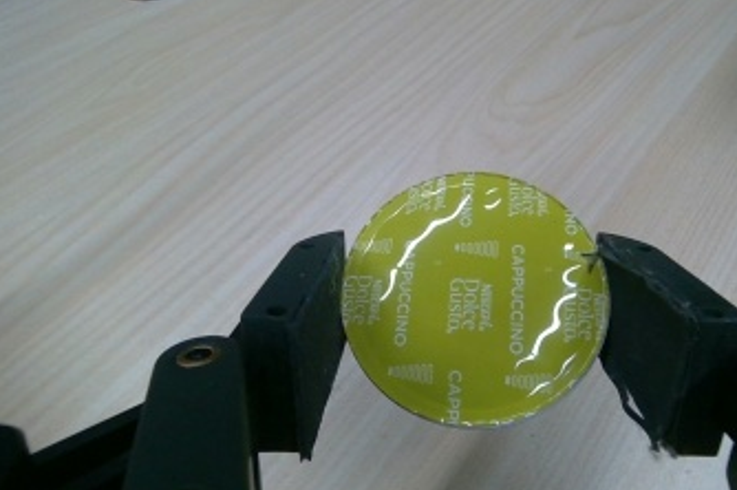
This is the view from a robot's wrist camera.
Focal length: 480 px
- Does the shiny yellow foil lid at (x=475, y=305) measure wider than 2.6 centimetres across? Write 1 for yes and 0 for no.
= 1
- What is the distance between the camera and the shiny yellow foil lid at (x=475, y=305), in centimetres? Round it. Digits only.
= 8
